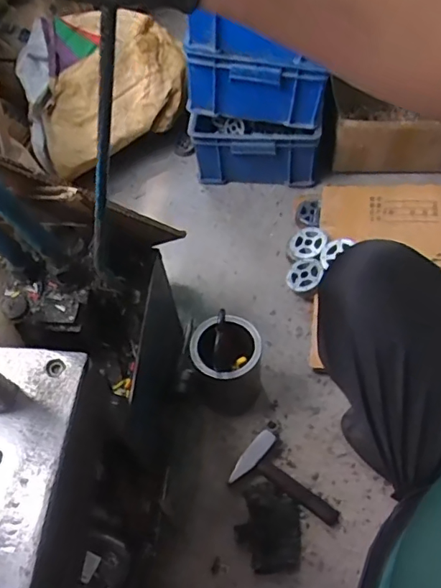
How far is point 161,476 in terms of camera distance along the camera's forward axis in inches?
34.68

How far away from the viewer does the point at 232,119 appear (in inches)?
47.90

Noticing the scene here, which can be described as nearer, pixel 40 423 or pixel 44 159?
pixel 40 423

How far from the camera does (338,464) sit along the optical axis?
89.0cm

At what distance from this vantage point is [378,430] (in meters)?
0.530

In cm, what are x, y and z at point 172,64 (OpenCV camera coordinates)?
(-11.5, -55.8, 132.5)

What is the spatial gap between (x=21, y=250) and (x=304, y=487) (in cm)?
60.1

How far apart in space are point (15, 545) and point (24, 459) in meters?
0.079

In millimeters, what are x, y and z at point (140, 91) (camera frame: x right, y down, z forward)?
(-191, -481, 1294)

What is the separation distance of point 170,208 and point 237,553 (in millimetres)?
811

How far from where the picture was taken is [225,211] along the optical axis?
126.0cm

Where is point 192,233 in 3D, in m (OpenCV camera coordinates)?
(-0.064, -0.134, 1.203)

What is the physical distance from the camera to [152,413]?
0.934m

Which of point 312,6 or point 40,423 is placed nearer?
point 312,6

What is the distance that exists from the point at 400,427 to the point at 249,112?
0.849 meters

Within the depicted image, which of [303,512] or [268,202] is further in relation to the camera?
[268,202]

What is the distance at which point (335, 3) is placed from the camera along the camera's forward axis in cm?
33.2

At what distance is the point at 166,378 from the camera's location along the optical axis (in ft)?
3.095

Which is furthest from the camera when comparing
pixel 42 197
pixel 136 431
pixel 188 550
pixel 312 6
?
pixel 136 431

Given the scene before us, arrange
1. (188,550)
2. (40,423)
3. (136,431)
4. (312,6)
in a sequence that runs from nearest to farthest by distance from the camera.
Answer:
1. (312,6)
2. (40,423)
3. (188,550)
4. (136,431)

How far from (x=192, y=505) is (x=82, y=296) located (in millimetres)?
423

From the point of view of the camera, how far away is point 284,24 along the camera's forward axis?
334mm

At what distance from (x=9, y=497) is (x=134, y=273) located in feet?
1.431
